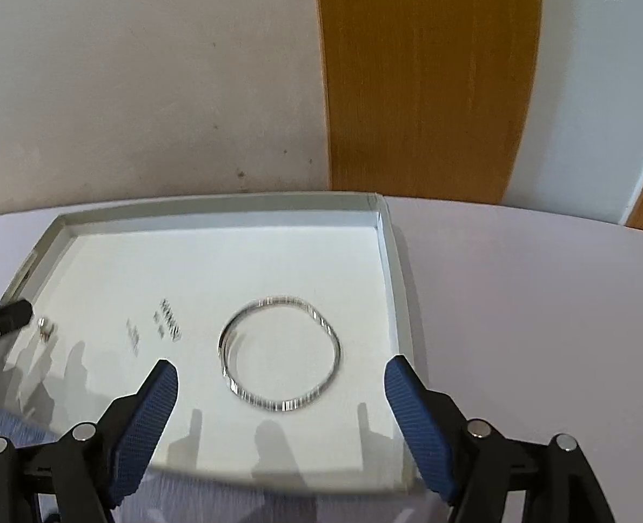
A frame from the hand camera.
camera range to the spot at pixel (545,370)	6.6 in
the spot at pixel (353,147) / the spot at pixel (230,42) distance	5.1 in
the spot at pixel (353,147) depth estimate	10.2 in
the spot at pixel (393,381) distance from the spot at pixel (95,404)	6.8 in
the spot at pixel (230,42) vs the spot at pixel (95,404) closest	the spot at pixel (95,404)
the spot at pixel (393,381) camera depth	4.2 in
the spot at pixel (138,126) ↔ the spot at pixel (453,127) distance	10.9 in
